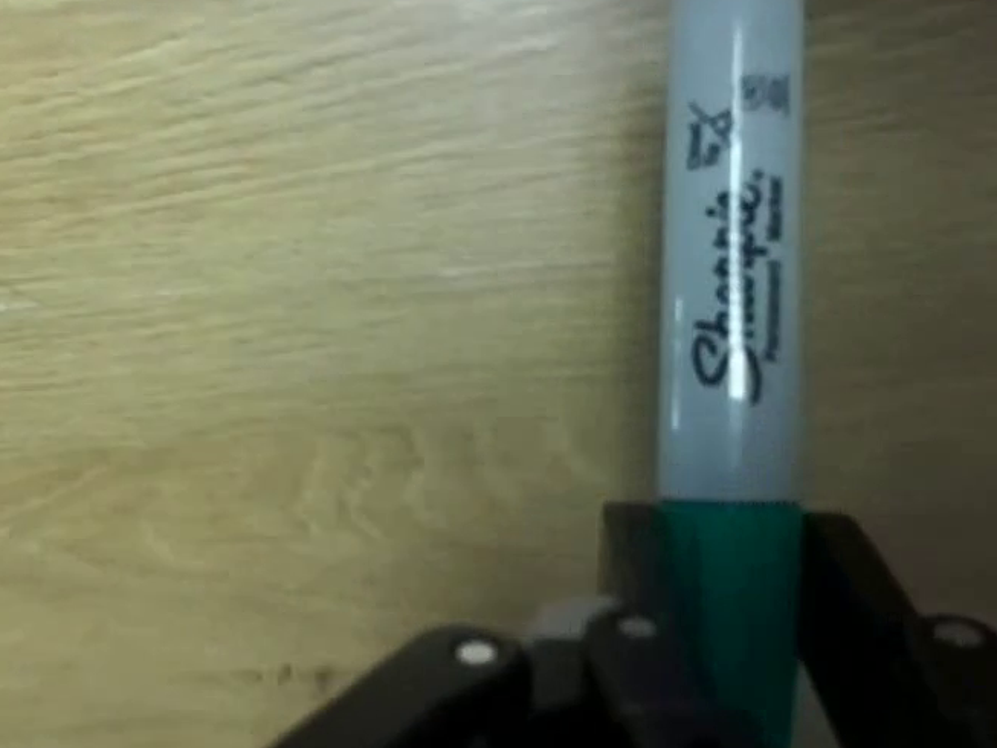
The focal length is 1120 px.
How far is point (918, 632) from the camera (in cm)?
12.9
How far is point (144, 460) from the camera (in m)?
0.30
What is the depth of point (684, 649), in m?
0.12
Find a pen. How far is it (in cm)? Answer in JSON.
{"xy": [732, 182], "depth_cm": 16.4}
